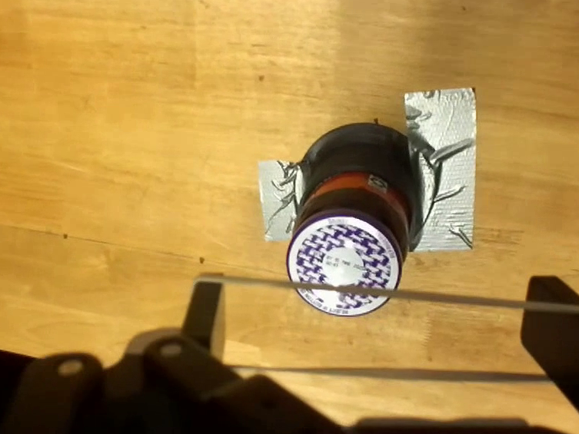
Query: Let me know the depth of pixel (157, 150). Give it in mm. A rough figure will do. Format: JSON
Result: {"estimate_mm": 469}
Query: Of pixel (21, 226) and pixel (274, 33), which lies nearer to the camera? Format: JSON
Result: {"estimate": "pixel (274, 33)"}
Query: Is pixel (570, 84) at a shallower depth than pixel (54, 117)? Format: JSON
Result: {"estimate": true}
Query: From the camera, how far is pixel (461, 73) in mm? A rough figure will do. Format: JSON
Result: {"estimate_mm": 402}
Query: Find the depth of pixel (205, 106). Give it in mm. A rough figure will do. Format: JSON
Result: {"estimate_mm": 447}
